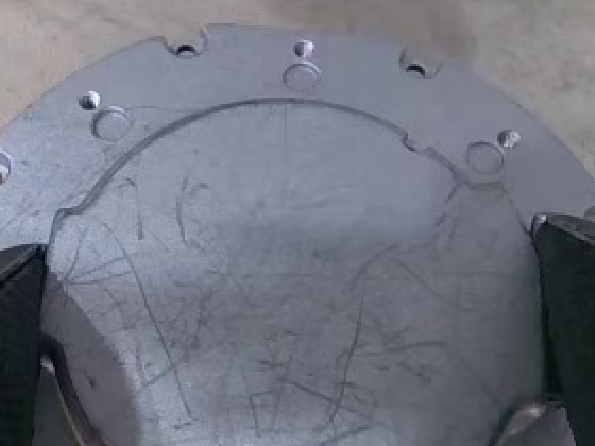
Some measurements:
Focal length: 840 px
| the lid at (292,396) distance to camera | 94 mm |
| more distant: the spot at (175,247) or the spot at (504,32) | The spot at (504,32) |
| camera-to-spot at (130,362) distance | 94 mm |
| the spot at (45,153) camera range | 107 mm |
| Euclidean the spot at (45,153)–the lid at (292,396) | 45 mm |
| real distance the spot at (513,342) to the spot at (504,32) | 91 mm |
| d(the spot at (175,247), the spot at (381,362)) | 28 mm |
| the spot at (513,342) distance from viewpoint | 100 mm |
